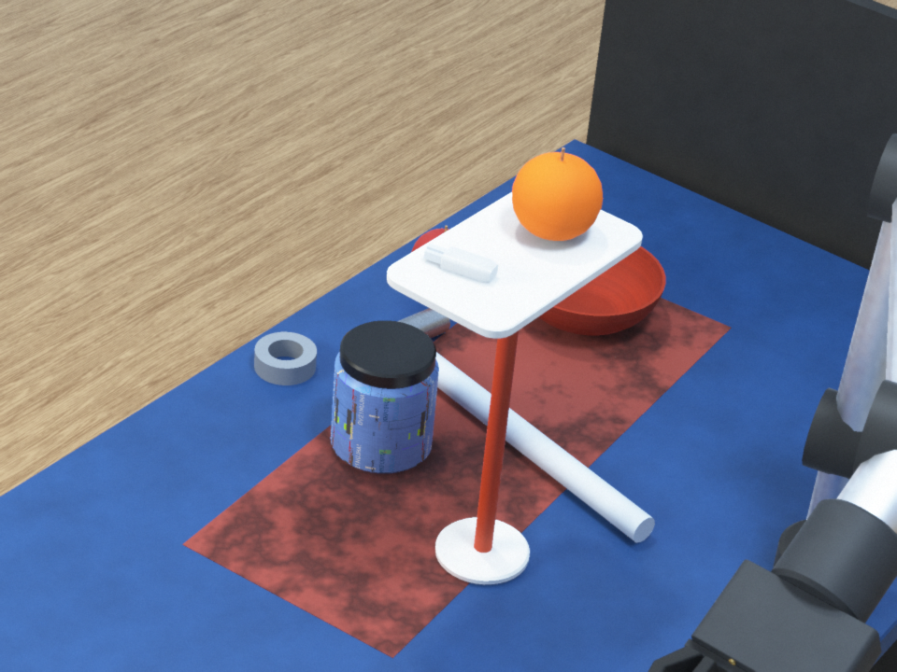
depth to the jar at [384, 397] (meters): 1.69
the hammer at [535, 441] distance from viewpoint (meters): 1.76
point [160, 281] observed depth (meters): 3.47
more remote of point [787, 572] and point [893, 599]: point [893, 599]
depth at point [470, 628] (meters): 1.60
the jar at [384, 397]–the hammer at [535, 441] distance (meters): 0.15
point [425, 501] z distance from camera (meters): 1.72
